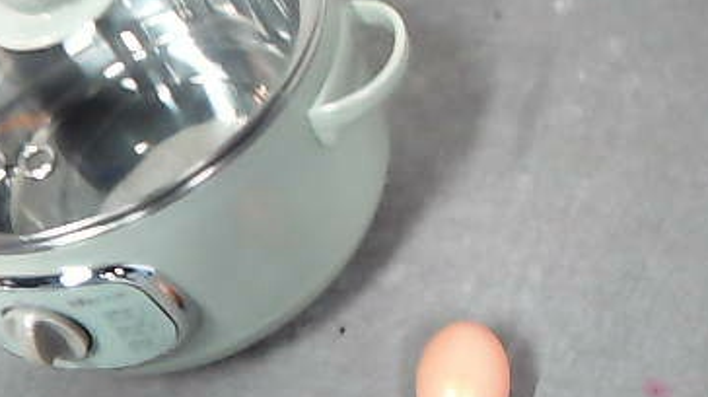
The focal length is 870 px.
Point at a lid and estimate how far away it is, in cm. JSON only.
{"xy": [117, 39], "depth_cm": 48.1}
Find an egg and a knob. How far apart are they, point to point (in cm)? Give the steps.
Egg: at (463, 366), depth: about 38.8 cm
Knob: at (47, 337), depth: about 38.8 cm
Difference across the image: about 18.4 cm
Depth difference = 38.8 - 38.8 = 0.0 cm
Straight-line distance = sqrt(difference across the image^2 + depth difference^2) = sqrt(18.4^2 + 0.0^2) = 18.4 cm
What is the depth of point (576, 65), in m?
0.513
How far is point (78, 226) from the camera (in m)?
0.356
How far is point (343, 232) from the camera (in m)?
0.433
